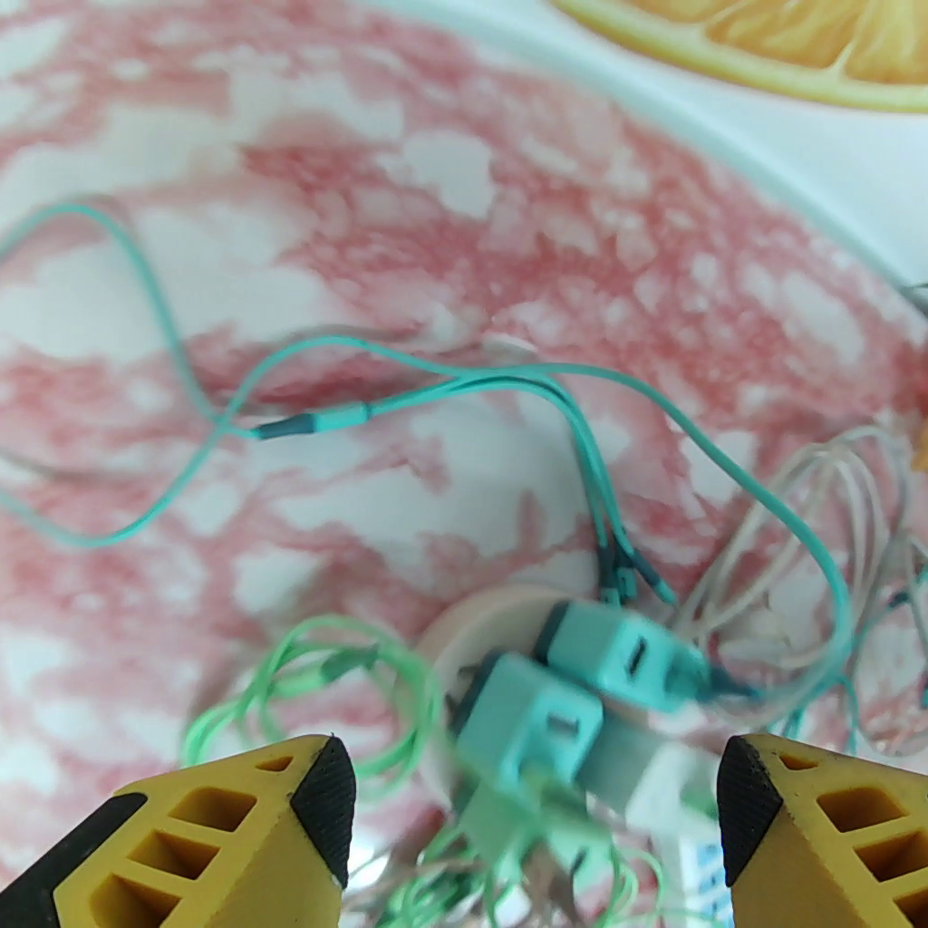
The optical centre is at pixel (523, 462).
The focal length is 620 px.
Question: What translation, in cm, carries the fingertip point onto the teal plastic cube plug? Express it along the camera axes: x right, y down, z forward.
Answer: (0.5, 2.7, 7.7)

